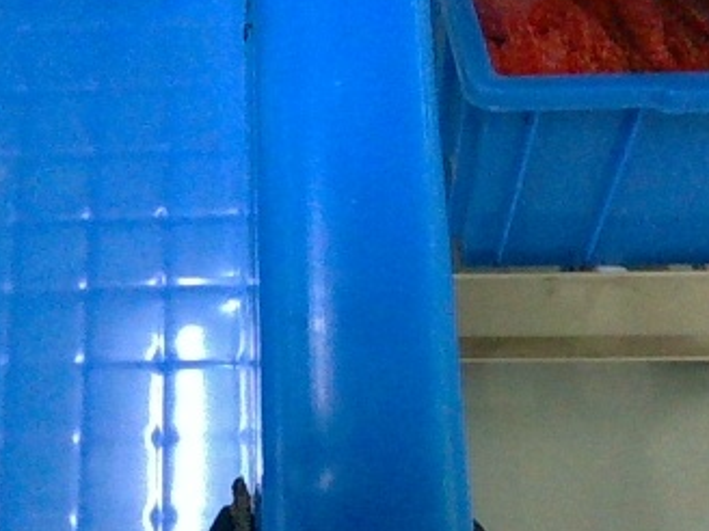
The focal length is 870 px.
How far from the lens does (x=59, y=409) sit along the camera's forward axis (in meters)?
0.217

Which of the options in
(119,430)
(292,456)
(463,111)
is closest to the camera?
(292,456)

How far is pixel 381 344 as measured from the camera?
7.6 centimetres

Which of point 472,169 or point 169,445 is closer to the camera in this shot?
point 169,445

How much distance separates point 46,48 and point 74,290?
0.260ft

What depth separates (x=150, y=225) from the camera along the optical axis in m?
0.241

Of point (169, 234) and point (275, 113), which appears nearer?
point (275, 113)

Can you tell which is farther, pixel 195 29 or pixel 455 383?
pixel 195 29

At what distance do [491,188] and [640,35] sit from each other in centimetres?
28.0

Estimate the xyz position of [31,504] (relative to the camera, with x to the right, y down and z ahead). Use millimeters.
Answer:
(-81, 60, 205)

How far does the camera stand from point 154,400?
0.730ft

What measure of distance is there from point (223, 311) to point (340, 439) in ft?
0.555

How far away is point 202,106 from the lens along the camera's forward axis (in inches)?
10.22

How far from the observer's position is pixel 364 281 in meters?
0.077

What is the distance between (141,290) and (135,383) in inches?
1.04

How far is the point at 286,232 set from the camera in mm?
79

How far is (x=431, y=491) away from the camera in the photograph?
7.3 centimetres

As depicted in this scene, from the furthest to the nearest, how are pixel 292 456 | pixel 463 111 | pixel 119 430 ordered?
pixel 463 111 > pixel 119 430 > pixel 292 456

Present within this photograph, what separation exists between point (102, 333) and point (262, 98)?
0.159 metres

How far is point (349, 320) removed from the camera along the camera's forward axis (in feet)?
0.249

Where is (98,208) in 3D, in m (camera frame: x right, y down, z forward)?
(-0.073, -0.017, 0.241)

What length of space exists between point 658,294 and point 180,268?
55.7 cm

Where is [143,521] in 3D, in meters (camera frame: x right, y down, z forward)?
(-0.054, 0.066, 0.213)
